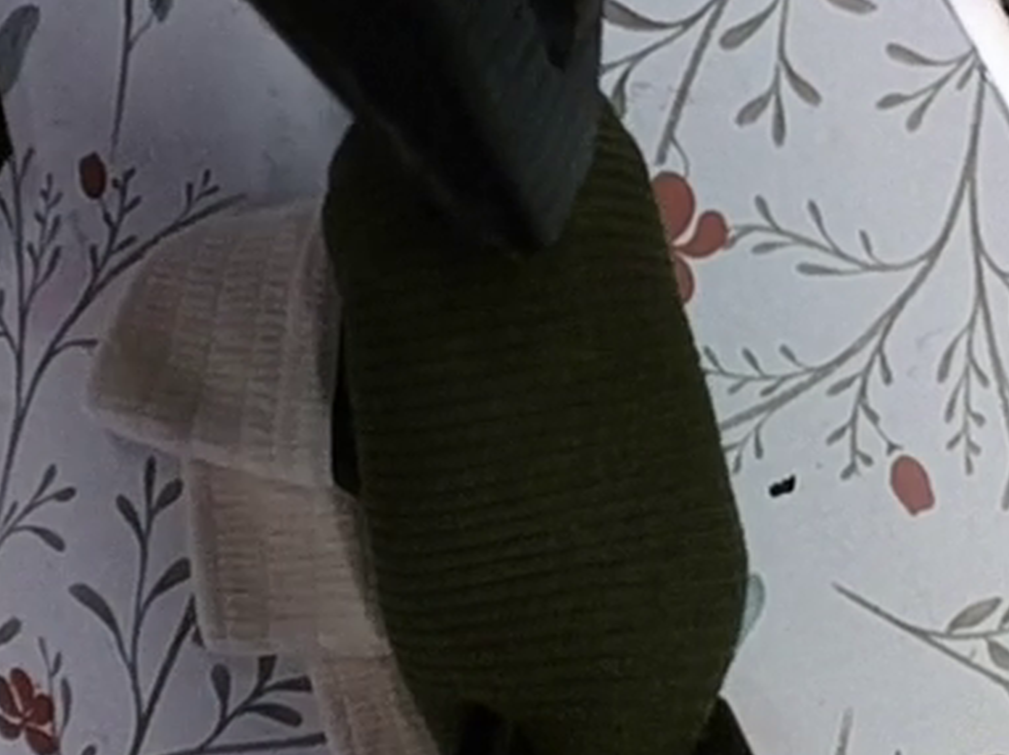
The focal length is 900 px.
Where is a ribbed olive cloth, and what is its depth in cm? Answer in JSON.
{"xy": [545, 484], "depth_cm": 8.2}
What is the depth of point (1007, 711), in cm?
11.1
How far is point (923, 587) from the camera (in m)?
0.115
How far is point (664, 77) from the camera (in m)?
0.130
